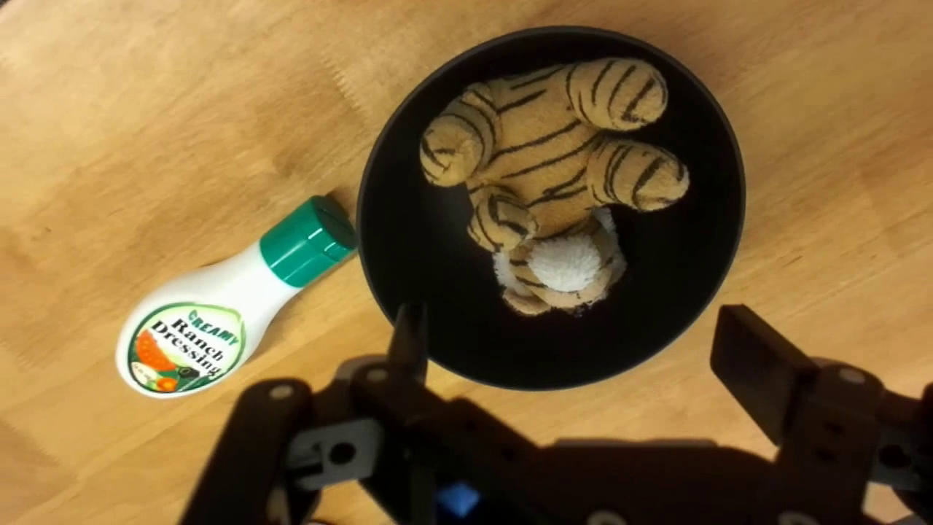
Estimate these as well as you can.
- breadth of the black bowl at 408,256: 165mm
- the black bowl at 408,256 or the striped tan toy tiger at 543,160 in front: The striped tan toy tiger
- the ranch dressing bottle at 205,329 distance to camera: 281mm
